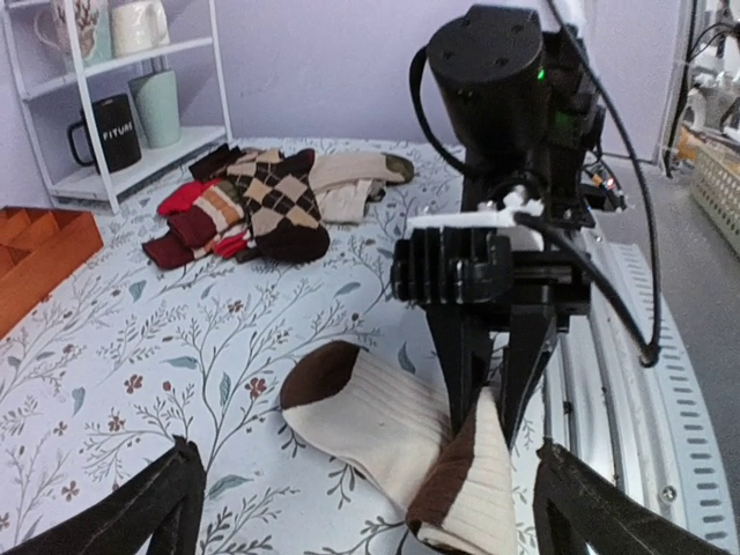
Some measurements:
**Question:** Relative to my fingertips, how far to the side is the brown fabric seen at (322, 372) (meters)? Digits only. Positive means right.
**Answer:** -0.03

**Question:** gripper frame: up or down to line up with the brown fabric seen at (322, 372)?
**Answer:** down

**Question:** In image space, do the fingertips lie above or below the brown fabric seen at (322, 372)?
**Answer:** below

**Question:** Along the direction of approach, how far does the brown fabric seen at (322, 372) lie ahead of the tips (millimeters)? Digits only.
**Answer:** 123

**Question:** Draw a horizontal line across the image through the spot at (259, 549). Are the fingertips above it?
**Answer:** yes

